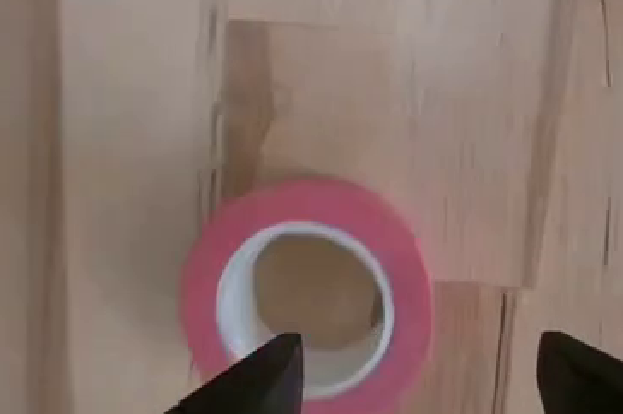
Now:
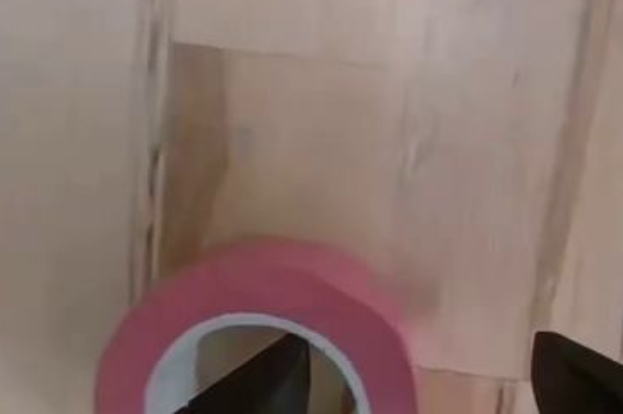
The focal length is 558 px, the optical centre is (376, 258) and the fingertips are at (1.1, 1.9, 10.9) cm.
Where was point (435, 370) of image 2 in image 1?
[448, 281]
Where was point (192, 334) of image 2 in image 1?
[249, 246]
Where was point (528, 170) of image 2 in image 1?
[515, 115]
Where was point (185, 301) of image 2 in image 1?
[242, 223]
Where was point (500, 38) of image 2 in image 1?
[488, 3]
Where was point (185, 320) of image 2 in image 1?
[242, 237]
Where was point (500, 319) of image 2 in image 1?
[501, 236]
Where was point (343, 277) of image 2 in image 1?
[369, 208]
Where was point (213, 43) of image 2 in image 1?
[258, 18]
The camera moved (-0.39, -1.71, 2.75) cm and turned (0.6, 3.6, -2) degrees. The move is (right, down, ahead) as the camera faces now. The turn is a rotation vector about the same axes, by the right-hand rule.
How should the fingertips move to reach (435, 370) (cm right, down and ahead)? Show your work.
Same point in image 1: (448, 281)
Lens distortion: small
With the camera's turn undone = (448, 281) rotated by (-0.6, -3.6, 2) degrees = (412, 289)
Parallax in y = 289 - 370 = -81 px
Pixels from centre = 289 - 258 = 31 px
Depth = (focal length * move down - pixels from centre * move ahead) / parallax = (558 * (-1.71) - 31 * 2.75) / (-81) = (-954.18 - 85.25) / (-81) = -1039.43 / (-81) = 12.8 cm
Right of the camera = (x - centre x) * depth / focal length = (435 - 376) * 12.8 / 558 = 1.4 cm
Down from the camera = (y - centre y) * depth / focal length = (370 - 258) * 12.8 / 558 = 2.6 cm
Offset = (right, down, depth) - fingertips = (1.4, 2.6, 12.8) - (1.1, 1.9, 10.9) = (0.3, 0.7, 1.9) cm
Is that point where the fingertips would close? no
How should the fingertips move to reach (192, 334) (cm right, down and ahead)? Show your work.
Same point in image 1: (249, 246)
Lens distortion: small
With the camera's turn undone = (249, 246) rotated by (-0.6, -3.6, 2) degrees = (212, 247)
Parallax in y = 247 - 334 = -87 px
Pixels from centre = 247 - 258 = -11 px
Depth = (focal length * move down - pixels from centre * move ahead) / parallax = (558 * (-1.71) - (-11) * 2.75) / (-87) = (-954.18 - (-30.25)) / (-87) = -923.93 / (-87) = 10.6 cm
Right of the camera = (x - centre x) * depth / focal length = (192 - 376) * 10.6 / 558 = -3.5 cm
Down from the camera = (y - centre y) * depth / focal length = (334 - 258) * 10.6 / 558 = 1.4 cm
Offset = (right, down, depth) - fingertips = (-3.5, 1.4, 10.6) - (1.1, 1.9, 10.9) = (-4.6, -0.5, -0.3) cm
Is that point where the fingertips would close? maybe
